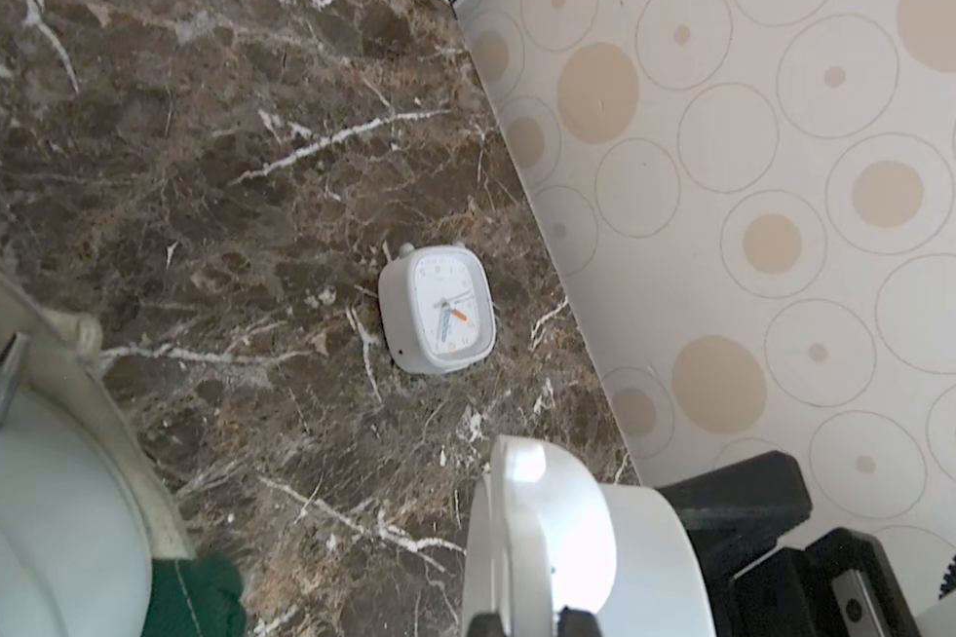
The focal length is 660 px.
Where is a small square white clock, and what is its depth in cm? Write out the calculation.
Pixel: (438, 313)
Edge pixels: (427, 246), (446, 373)
Span in pixels = sqrt((446 - 427)**2 + (373 - 246)**2) = 128 px
Real span ~ 9.3 cm
Depth = focal length * real span / span in pixels = 660 * 9.3 / 128 = 48.0 cm
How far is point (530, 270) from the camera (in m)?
0.690
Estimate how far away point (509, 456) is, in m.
0.123
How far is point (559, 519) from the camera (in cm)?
11.4
